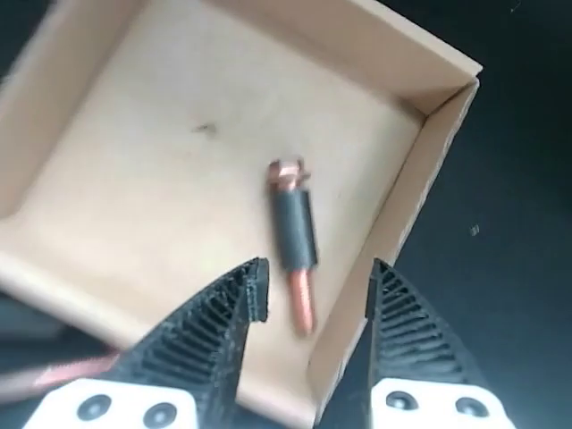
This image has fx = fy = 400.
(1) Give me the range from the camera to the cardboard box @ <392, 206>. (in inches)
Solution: approx. 7.4 inches
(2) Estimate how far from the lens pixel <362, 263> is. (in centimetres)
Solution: approx. 18.9 centimetres
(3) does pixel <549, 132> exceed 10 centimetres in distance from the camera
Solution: yes
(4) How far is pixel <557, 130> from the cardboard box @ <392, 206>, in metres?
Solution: approx. 0.106 metres
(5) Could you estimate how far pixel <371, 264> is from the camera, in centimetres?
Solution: approx. 17.8 centimetres
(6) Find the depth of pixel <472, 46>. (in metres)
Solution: approx. 0.213 metres
